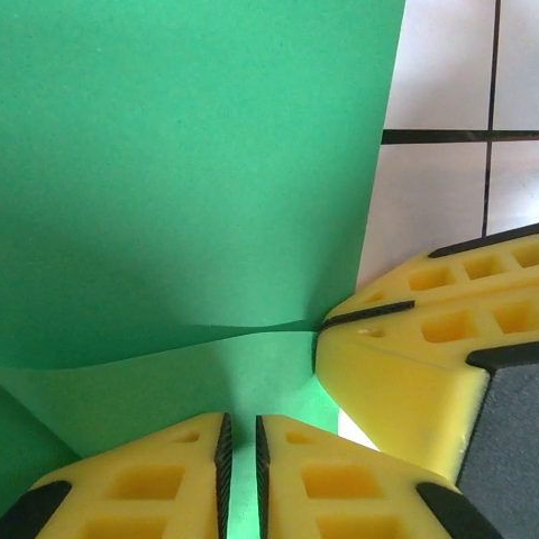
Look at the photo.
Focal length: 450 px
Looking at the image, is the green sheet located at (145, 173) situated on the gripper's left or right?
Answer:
Left
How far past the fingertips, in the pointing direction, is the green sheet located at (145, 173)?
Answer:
Approximately 0.3 inches
